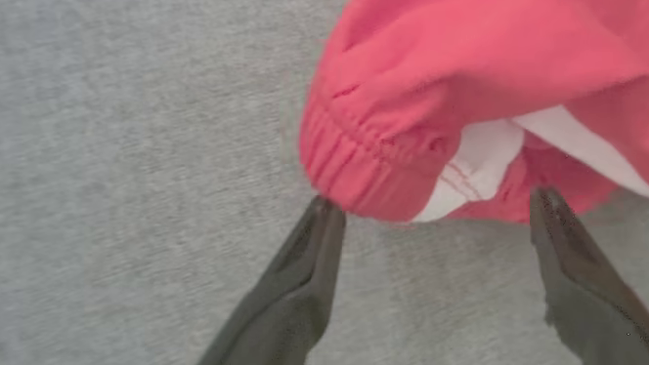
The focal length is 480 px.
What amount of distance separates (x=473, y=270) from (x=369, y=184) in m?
0.08

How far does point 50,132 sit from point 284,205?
0.233ft

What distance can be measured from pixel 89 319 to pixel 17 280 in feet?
0.07

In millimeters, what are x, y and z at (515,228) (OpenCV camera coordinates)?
(66, 17, 159)

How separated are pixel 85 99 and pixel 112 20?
0.086 ft

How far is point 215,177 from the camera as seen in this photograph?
15.8 centimetres

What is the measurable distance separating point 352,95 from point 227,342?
0.05m

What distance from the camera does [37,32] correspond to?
0.16m

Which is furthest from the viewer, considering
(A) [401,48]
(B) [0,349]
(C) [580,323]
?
(B) [0,349]

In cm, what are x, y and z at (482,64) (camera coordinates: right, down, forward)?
(2.9, -2.2, 8.6)

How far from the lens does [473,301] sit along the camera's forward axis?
158 mm

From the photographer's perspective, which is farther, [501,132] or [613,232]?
[613,232]

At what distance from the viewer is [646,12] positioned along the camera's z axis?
9.9cm

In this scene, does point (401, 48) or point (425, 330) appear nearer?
point (401, 48)

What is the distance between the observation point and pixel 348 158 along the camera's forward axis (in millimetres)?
100

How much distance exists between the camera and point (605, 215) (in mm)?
160

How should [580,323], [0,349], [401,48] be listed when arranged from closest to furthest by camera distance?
[580,323], [401,48], [0,349]

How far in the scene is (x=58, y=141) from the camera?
0.16 meters

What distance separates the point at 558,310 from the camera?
0.257ft

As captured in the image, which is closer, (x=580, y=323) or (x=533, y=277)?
(x=580, y=323)

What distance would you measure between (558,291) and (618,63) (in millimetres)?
48

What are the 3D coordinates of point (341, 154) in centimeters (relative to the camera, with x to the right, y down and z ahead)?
(0.4, -0.6, 10.0)

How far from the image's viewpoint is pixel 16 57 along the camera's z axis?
0.532 feet
